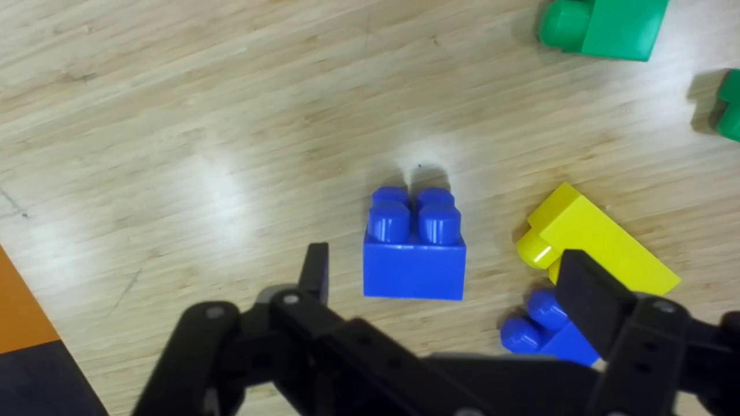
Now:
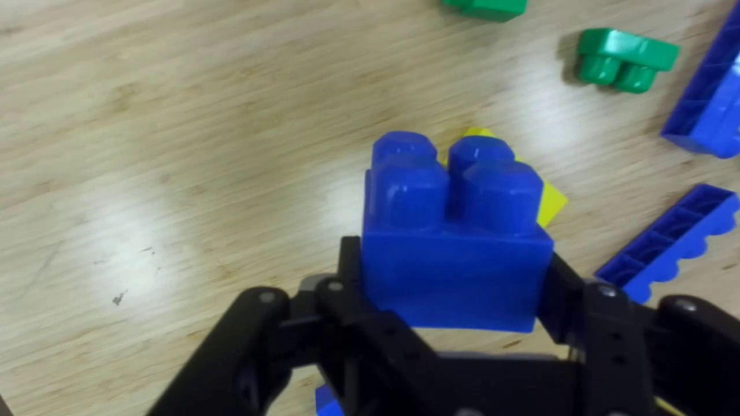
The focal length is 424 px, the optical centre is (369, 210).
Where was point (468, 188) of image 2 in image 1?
moved
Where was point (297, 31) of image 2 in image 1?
[366, 74]
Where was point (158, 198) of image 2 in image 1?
[224, 238]
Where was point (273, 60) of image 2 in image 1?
[339, 105]
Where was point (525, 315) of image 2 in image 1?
moved
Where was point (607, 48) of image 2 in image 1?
out of view
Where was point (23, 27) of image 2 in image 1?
[100, 74]
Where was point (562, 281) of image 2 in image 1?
on the gripper
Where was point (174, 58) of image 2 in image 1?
[238, 104]
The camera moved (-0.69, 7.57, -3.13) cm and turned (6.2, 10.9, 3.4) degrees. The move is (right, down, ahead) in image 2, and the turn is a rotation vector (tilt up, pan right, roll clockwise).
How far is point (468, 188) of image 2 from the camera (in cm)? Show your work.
In image 1: it moved, so can't triangulate
Estimated depth ≈ 14.4 cm
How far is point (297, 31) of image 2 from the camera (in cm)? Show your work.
In image 1: (366, 74)
Lens distortion: small
With the camera's turn undone = (366, 74) rotated by (-6.2, -10.9, -3.4) degrees = (279, 124)
Parallax in y = 124 − 31 = 93 px
Pixels from centre = 124 − 210 = -86 px
Depth = (focal length × move down − pixels from centre × move ahead) / parallax = (424 × 7.57 − (-86) × (-3.13)) / 93 = (3209.68 − 269.18) / 93 = 2940.5 / 93 = 31.6 cm
